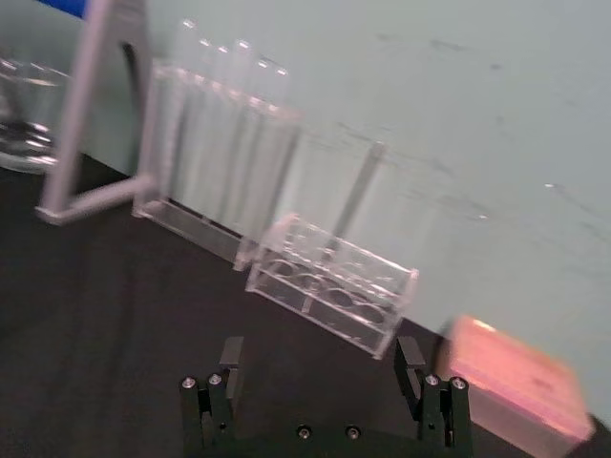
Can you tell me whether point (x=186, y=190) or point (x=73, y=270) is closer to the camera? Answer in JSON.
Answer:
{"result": "point (x=73, y=270)"}
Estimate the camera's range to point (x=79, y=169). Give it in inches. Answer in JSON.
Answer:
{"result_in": 20.5}
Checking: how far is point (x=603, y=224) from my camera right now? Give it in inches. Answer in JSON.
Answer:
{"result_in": 13.4}
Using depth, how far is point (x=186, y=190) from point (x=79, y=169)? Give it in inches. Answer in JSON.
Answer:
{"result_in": 6.1}
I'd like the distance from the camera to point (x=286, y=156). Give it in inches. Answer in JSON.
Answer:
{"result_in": 17.3}
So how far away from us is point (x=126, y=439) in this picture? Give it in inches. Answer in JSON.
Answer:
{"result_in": 9.4}
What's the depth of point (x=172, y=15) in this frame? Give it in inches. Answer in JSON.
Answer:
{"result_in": 17.4}
